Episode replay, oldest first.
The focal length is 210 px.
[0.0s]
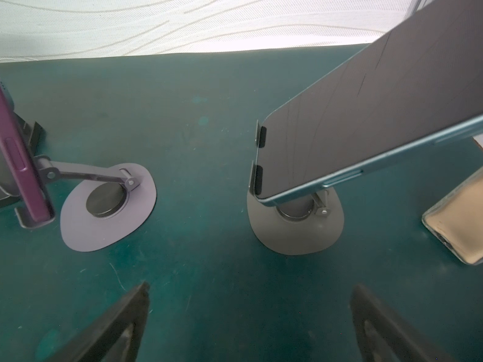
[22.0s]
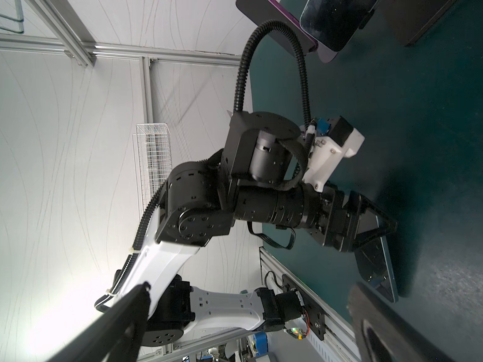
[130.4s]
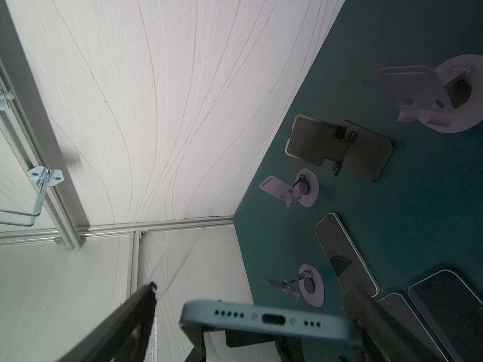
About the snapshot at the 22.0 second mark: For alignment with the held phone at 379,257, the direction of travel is right.
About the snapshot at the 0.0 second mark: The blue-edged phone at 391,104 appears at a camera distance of 0.086 m.
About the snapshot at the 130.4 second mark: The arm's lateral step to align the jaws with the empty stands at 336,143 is 0.142 m right.
